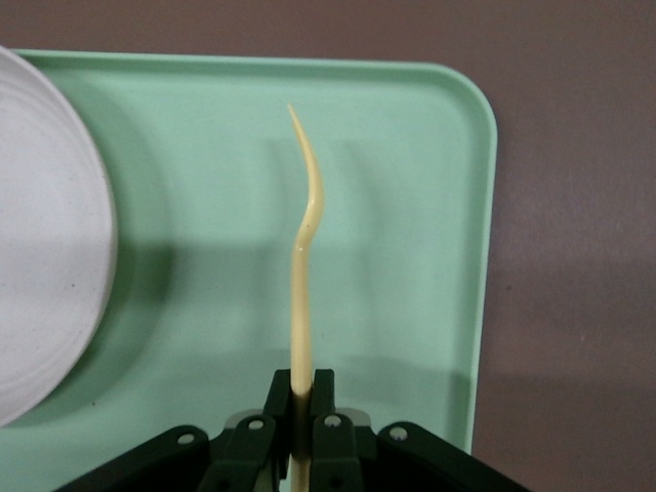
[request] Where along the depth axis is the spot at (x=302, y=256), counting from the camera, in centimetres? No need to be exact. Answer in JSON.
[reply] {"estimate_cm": 16}
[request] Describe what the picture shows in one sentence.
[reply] A black gripper holds a thin, wavy, cream-coloured pointed object over a pale green tray with a white plate partly visible on the left, all on a brown surface.
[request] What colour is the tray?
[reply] Light mint green
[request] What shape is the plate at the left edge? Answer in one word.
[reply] Round
